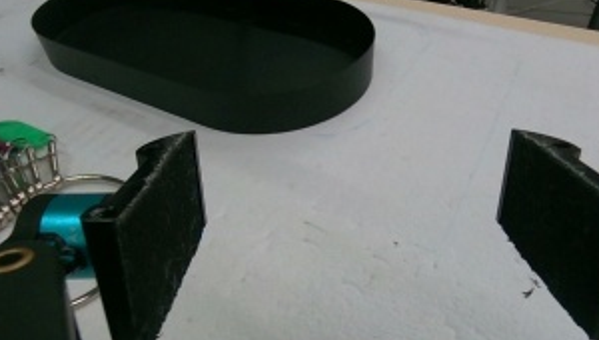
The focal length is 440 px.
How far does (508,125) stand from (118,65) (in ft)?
0.84

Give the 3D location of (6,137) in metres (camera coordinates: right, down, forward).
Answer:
(-0.182, -0.020, 0.277)

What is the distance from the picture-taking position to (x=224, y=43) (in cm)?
37.1

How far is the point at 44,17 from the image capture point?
15.01 inches

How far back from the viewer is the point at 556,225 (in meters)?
0.09

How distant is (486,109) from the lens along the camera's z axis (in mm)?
279

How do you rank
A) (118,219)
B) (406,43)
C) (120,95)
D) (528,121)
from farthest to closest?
(406,43)
(120,95)
(528,121)
(118,219)

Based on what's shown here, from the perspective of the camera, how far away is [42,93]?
33.0 cm

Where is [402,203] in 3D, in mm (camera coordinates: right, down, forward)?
(53, 17, 223)

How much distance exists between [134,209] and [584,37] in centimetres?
40.9

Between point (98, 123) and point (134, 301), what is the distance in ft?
0.83

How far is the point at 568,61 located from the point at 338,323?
273 millimetres

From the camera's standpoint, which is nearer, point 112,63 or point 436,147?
point 436,147

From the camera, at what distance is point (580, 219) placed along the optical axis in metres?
0.08

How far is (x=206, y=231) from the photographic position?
0.22 metres

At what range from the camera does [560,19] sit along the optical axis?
1755 mm

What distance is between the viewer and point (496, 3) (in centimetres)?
165.3

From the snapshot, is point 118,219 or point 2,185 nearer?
point 118,219

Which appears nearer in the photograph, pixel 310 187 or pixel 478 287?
pixel 478 287

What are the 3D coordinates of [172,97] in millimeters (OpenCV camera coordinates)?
(-81, -47, 283)

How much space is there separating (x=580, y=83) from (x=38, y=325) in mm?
341

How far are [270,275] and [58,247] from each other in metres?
0.13

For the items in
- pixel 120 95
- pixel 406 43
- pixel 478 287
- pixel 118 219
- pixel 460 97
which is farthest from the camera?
pixel 406 43
